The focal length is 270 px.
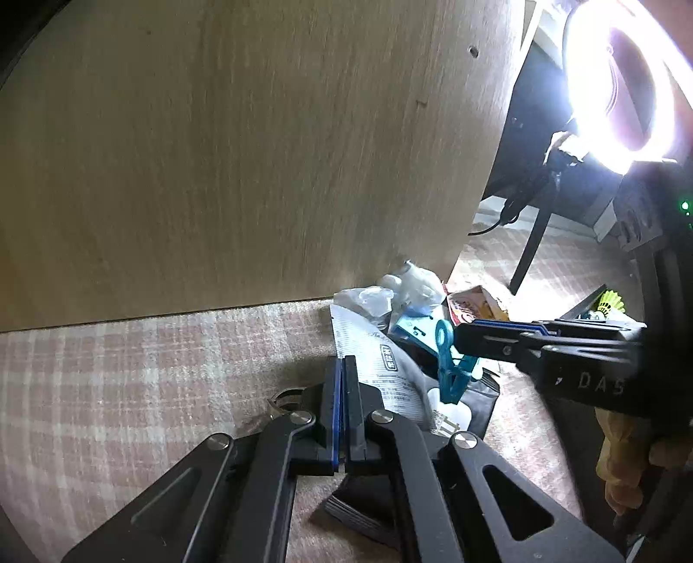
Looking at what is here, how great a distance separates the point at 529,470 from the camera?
143 millimetres

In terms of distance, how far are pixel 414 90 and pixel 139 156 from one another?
0.160 meters

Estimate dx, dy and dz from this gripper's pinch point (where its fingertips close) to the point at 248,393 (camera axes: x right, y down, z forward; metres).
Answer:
(-0.058, 0.028, 0.021)

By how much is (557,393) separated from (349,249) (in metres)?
0.154

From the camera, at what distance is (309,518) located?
0.361 ft

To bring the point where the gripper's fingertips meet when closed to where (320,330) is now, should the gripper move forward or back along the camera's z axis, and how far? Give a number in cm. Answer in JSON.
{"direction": "forward", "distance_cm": 6.2}

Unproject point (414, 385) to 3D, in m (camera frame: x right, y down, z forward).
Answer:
(0.043, 0.056, 0.150)

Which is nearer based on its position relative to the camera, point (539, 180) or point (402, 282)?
point (402, 282)

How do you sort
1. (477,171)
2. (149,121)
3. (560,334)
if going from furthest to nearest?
(477,171) → (560,334) → (149,121)

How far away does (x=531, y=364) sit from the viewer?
0.297ft

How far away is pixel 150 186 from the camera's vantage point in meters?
0.109

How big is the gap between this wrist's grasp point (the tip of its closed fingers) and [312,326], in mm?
66

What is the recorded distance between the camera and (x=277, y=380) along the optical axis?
161 millimetres

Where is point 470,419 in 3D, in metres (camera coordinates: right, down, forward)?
(0.090, 0.089, 0.158)

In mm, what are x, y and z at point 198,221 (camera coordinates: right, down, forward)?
(-84, -42, 134)

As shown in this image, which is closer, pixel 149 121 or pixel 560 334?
pixel 149 121

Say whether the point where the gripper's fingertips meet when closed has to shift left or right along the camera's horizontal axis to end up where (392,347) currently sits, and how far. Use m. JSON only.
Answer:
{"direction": "right", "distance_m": 0.031}

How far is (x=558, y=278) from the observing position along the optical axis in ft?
1.112

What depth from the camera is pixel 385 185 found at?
0.160 metres

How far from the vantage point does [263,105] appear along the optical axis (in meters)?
0.106

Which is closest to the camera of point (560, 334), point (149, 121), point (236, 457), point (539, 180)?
point (236, 457)

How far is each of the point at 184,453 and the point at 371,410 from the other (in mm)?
121

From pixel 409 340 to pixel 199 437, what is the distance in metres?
0.153

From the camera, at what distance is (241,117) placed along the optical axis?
4.18 inches

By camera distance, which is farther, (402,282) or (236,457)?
(402,282)

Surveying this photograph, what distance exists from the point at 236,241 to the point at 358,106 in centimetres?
10.7

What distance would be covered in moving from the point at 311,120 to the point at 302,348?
0.471ft
